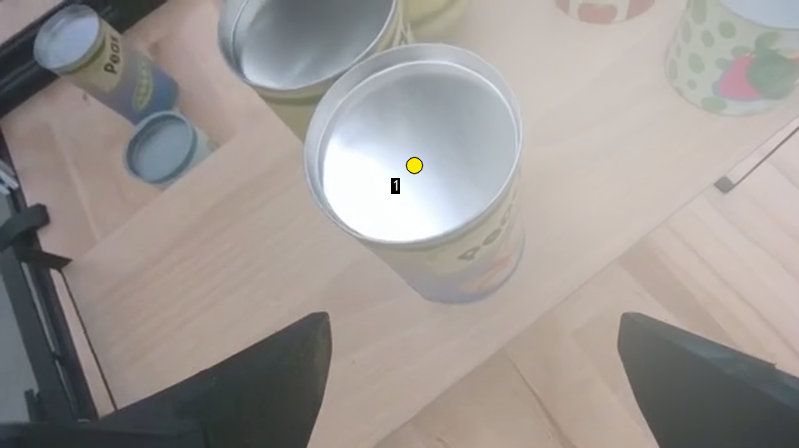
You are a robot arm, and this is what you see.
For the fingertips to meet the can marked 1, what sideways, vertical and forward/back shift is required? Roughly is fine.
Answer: Left by 2 centimetres, then up by 3 centimetres, then forward by 4 centimetres
